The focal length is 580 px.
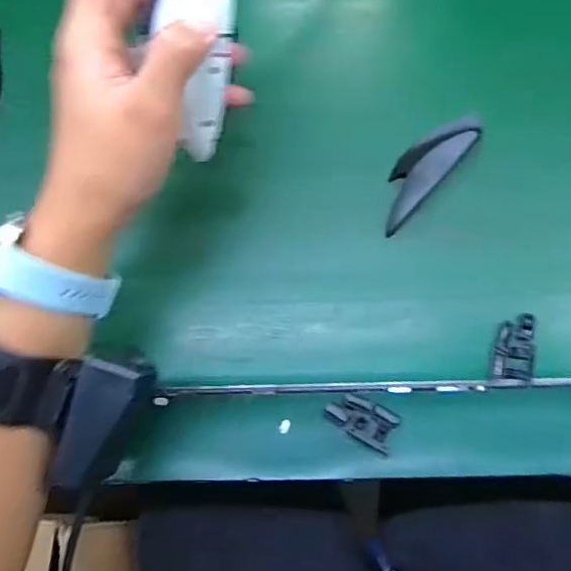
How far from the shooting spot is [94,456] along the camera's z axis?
0.958ft

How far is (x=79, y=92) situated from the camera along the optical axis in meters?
0.271

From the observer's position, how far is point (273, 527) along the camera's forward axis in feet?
1.742

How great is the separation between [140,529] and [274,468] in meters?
0.219

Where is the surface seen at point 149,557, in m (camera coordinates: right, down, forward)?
(-0.113, 0.227, 0.497)

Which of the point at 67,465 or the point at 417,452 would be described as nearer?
the point at 67,465

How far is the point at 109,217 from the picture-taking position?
28.5 cm

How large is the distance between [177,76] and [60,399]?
0.542 ft

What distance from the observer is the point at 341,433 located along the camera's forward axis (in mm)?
345

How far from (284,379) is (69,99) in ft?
0.652

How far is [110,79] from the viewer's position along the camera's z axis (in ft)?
0.882

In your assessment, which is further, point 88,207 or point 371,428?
point 371,428

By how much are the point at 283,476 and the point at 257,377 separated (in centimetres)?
6.0

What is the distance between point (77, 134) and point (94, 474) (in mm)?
168

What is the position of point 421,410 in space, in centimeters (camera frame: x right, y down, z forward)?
(8.1, 7.4, 34.2)

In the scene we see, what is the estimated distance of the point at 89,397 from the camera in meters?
0.286

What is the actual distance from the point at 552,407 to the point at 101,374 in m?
0.256

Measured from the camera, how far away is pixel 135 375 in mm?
283

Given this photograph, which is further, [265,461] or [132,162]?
[265,461]

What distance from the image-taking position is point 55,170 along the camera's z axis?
0.283 meters

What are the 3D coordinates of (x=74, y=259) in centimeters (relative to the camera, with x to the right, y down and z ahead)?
(-10.4, -1.3, 29.3)
